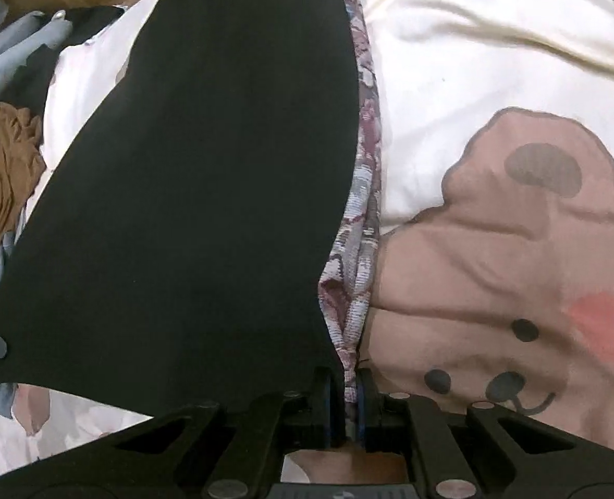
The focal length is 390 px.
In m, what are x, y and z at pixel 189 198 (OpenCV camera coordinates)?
(-0.070, -0.031, 0.223)

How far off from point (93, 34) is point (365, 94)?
2.410ft

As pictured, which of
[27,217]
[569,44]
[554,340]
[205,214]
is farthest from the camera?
[27,217]

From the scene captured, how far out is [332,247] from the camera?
0.541ft

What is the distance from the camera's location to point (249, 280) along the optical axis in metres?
0.183

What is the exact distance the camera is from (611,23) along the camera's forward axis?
127 millimetres

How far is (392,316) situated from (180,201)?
0.145 m

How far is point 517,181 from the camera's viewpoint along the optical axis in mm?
146

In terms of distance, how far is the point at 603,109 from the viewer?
0.426ft

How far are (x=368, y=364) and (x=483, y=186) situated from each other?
91 mm

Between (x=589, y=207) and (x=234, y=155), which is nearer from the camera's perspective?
(x=589, y=207)

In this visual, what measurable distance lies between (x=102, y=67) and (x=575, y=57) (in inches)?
24.15

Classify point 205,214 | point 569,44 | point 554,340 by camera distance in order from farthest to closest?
1. point 205,214
2. point 569,44
3. point 554,340

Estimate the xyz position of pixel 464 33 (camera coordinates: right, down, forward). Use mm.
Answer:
(83, -124, 179)

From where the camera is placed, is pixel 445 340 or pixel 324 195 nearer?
pixel 445 340

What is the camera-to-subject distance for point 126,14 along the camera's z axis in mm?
539

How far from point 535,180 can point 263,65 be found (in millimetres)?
168

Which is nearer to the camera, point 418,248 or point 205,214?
point 418,248

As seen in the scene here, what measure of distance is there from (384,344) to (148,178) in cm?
19.8

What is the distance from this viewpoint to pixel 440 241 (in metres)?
0.158

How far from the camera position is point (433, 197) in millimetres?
166

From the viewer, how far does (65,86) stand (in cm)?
54.3

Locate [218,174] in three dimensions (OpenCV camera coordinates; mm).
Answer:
(-51, -43, 214)
